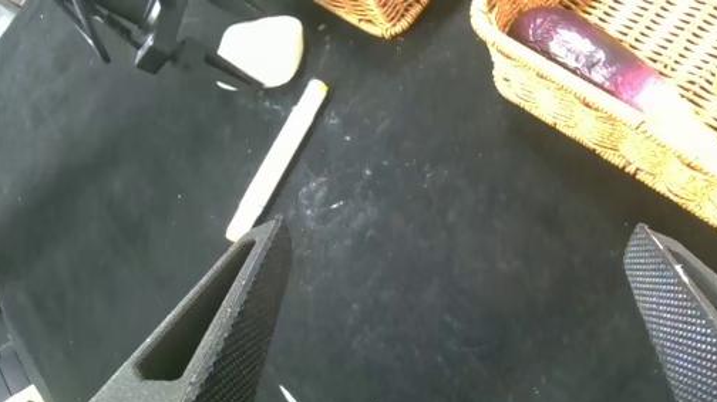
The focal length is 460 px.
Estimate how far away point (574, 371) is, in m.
0.28
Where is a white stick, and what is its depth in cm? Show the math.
Location: (289, 139)
Edges: (231, 241), (321, 82)
Apparent size = sqrt((321 - 231)**2 + (241 - 82)**2) = 183 px
Real size ~ 15.5 cm
Distance from the camera = focal length * real size / apparent size = 460 * 15.5 / 183 = 39.0 cm
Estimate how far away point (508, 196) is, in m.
0.32
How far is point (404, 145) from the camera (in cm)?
35.9
